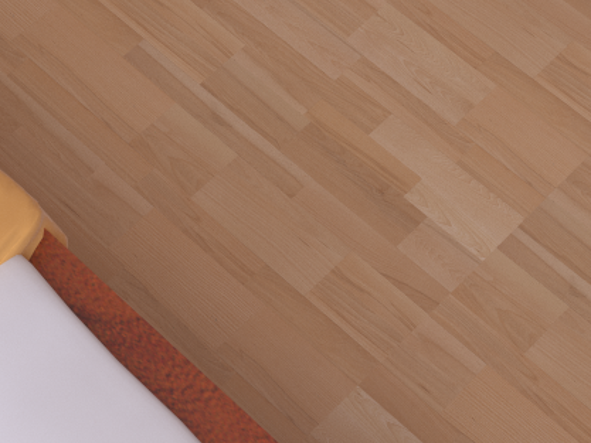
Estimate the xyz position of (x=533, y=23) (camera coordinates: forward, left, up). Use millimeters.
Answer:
(1452, -272, 225)

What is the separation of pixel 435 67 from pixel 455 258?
0.78 feet

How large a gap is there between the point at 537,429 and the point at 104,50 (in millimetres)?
643

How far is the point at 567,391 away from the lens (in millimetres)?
1241

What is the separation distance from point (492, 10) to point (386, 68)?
0.15m

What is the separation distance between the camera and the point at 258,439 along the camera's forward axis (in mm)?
932

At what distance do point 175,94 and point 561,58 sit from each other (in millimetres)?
436

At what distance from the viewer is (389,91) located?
1.41 m

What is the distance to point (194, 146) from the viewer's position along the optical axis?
1.38m

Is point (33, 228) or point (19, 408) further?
point (33, 228)

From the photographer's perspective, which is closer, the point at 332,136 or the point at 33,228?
the point at 33,228

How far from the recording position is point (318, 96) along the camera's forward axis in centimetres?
141

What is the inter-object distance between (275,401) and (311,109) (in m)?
0.34

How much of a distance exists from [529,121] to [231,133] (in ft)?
1.07

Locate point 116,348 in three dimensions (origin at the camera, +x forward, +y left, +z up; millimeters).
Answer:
(969, 138, -99)

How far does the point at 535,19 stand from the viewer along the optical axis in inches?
57.3

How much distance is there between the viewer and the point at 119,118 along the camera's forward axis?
140 cm

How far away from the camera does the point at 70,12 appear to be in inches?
57.9

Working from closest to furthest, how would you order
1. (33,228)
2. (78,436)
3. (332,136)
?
(78,436) → (33,228) → (332,136)

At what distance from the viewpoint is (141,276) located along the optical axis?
131 centimetres

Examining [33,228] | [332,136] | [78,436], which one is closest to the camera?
[78,436]

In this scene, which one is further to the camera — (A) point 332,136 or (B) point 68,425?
(A) point 332,136

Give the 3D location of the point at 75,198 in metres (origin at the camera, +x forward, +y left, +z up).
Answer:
(1.35, 0.23, 0.02)
